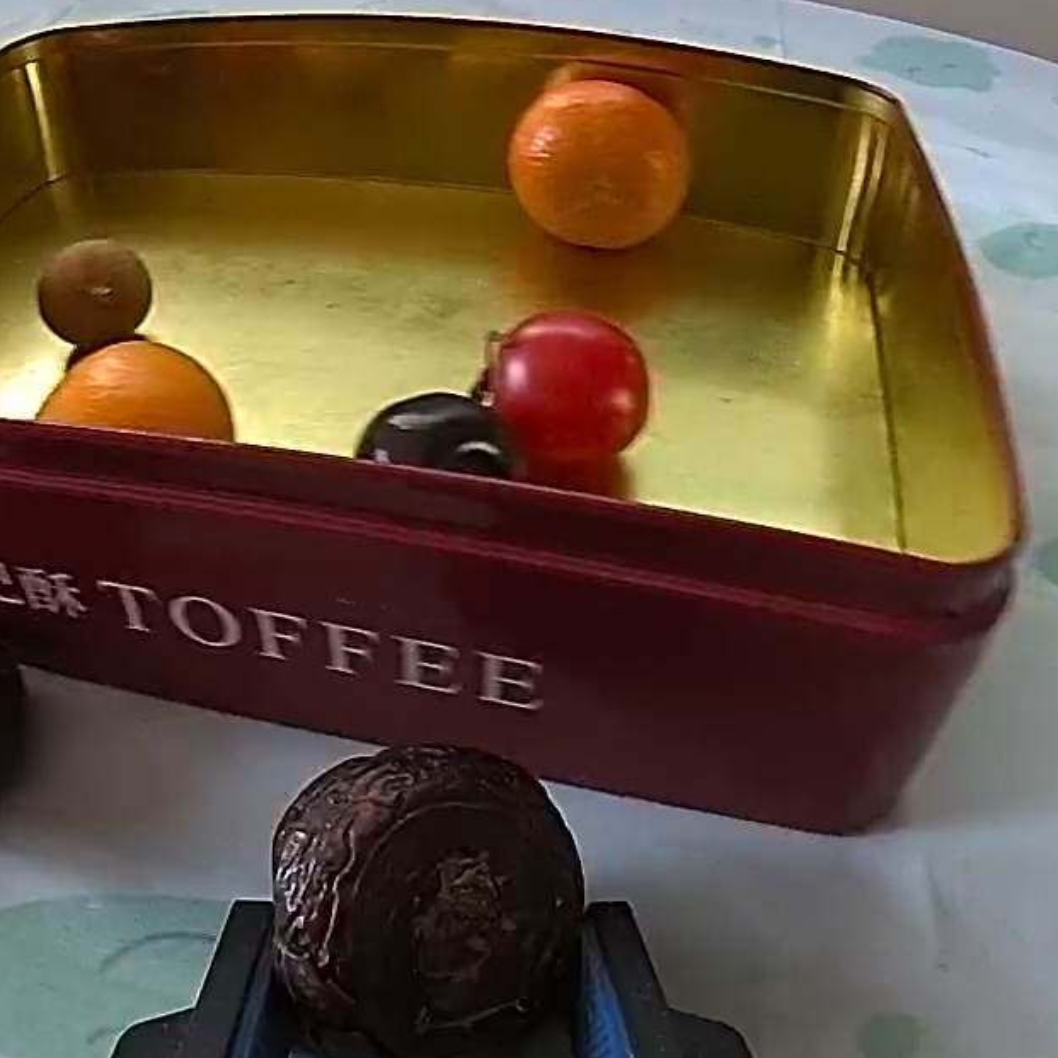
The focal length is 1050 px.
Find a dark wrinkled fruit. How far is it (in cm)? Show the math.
Pixel: (428, 902)
Endpoints: (276, 914), (583, 914)
Span in the image = 583 − 276 = 307 px
Actual span ≈ 3.3 cm
Distance = focal length × actual span ÷ span in the image = 1050 × 3.3 ÷ 307 = 11.3 cm
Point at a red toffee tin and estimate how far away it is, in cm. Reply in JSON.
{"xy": [351, 655], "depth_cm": 13.5}
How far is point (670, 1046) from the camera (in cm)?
9.0
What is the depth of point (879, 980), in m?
0.124
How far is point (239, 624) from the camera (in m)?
0.136
